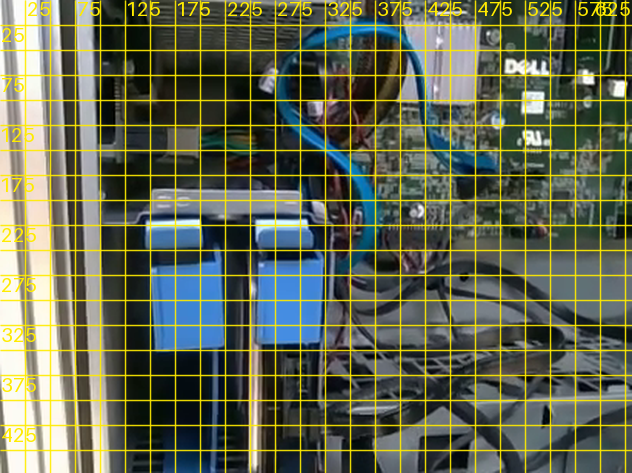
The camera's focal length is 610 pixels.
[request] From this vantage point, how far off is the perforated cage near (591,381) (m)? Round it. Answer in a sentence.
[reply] The perforated cage near (591,381) has a depth from the camera of 0.30 metres.
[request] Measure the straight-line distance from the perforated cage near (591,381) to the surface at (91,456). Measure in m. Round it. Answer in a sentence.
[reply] A straight line from the perforated cage near (591,381) to the surface at (91,456) would be 0.24 metres long.
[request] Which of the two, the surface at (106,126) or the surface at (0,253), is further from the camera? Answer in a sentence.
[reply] Of the pair the surface at (106,126) and the surface at (0,253), the one farther out is the surface at (0,253).
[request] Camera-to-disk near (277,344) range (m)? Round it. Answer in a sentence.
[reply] From the lens, the disk near (277,344) is about 0.19 metres away.
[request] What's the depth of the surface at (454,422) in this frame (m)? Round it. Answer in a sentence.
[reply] The estimated depth of the surface at (454,422) from the camera is 0.27 metres.
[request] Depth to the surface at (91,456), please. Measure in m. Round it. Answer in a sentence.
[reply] The depth of the surface at (91,456) is 0.16 metres.
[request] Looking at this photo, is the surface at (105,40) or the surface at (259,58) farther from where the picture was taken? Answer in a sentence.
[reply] Of the surface at (105,40) and the surface at (259,58), the more remote from the camera is the surface at (259,58).
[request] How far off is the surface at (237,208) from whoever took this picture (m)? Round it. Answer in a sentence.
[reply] The camera sees the surface at (237,208) at a depth of 0.18 metres.
